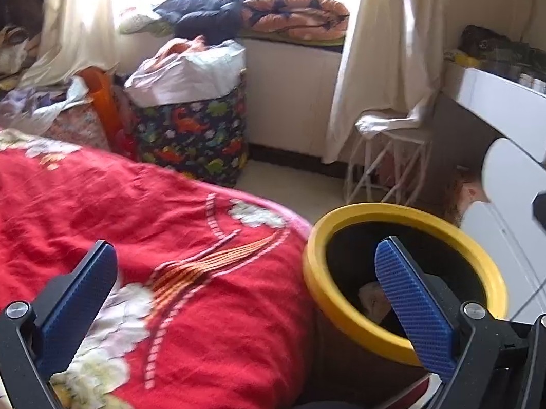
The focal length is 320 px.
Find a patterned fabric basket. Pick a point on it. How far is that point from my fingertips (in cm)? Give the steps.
Where the fingertips would meet: at (242, 241), depth ≈ 13.1 cm
Patterned fabric basket: at (198, 139), depth ≈ 127.4 cm
Ahead = object depth - fingertip depth = 127.4 - 13.1 = 114.3 cm
Right of the fingertips ≈ -17.9 cm
Down from the fingertips ≈ -11.4 cm
Straight-line distance = sqrt(ahead^2 + right^2 + down^2) = sqrt(114.3^2 + (-17.9)^2 + (-11.4)^2) = 116.3 cm
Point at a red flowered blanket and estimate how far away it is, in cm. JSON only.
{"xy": [192, 352], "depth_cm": 22.6}
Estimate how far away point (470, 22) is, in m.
1.121
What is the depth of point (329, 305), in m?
0.268
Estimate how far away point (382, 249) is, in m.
0.106
